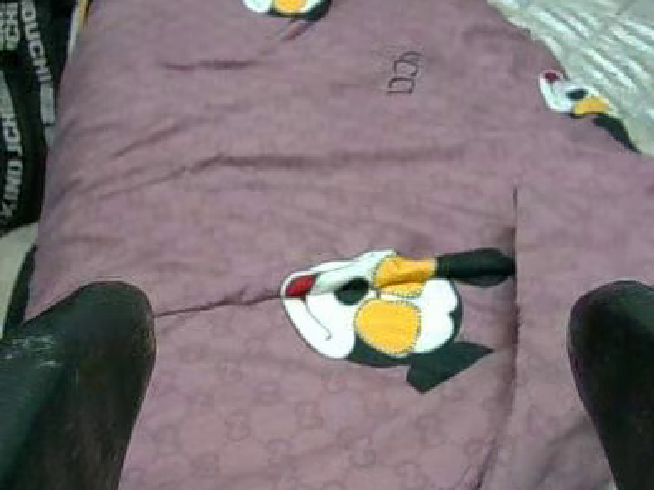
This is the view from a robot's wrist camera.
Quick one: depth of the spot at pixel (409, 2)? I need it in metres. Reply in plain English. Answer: The estimated depth of the spot at pixel (409, 2) from the camera is 0.728 metres.
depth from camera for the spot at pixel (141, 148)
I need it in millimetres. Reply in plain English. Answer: The spot at pixel (141, 148) appears at a camera distance of 506 millimetres.
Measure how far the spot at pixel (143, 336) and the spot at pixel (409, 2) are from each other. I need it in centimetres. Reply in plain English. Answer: In the real scene, the spot at pixel (143, 336) and the spot at pixel (409, 2) are separated by 69.5 centimetres, point to point.
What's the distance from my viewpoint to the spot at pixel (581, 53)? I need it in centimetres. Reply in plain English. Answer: Seen from the camera, the spot at pixel (581, 53) lies at a depth of 70.4 centimetres.
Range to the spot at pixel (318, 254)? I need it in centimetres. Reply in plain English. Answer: The z-distance from the camera to the spot at pixel (318, 254) is 40.8 centimetres.
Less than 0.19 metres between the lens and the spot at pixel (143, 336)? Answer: Yep
